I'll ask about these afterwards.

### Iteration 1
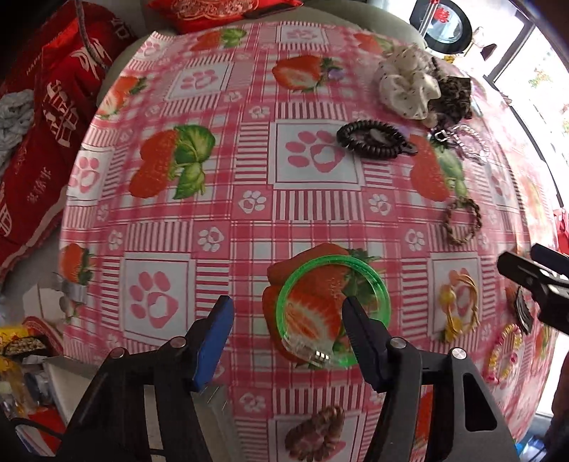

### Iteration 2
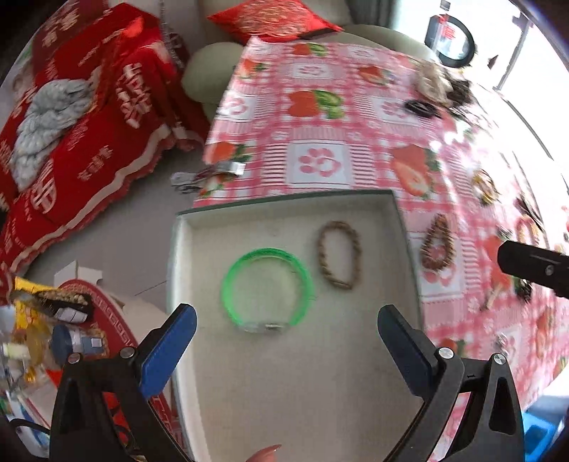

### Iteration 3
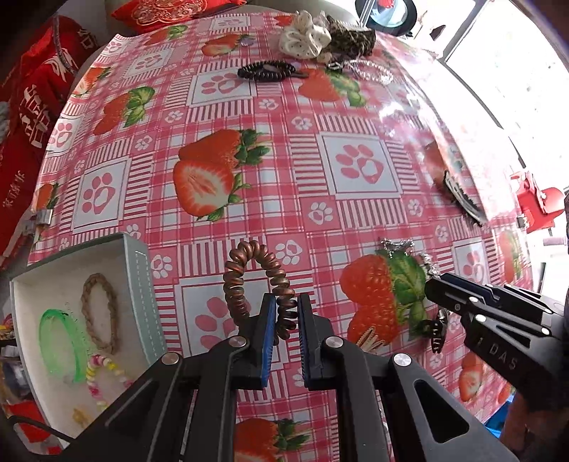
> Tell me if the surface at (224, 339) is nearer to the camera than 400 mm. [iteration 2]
yep

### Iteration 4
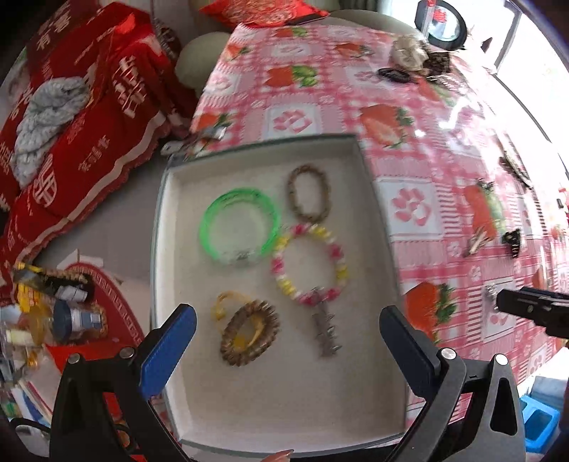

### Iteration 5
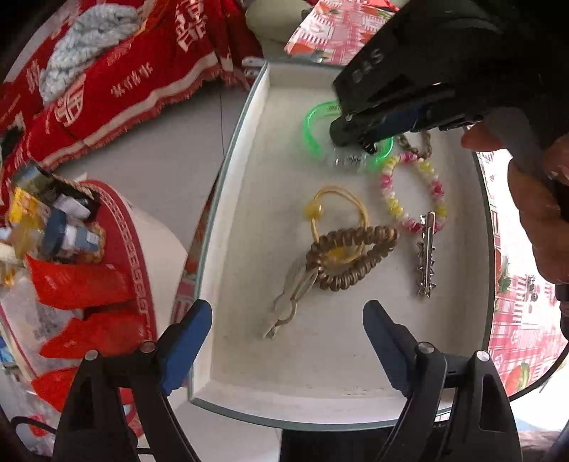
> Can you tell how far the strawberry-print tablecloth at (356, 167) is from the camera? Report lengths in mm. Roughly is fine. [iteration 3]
184 mm
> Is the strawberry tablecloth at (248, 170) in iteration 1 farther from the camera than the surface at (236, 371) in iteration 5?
yep
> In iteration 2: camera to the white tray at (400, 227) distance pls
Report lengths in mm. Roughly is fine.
179 mm
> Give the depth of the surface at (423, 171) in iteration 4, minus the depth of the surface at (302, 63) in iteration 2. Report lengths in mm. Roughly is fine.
-118 mm
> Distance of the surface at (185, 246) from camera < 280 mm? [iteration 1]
yep
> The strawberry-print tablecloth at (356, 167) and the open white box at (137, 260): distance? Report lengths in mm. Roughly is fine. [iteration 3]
192 mm
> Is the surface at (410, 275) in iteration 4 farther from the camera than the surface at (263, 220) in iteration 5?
yep
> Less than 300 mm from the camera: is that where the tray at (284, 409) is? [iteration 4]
yep
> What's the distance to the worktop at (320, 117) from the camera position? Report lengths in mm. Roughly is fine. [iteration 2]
266 mm
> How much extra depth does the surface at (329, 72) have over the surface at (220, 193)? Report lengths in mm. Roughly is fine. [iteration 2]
72 mm
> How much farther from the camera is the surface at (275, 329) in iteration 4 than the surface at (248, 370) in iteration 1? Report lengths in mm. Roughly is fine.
39 mm
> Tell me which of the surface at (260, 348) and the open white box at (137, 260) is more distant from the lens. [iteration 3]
the open white box at (137, 260)
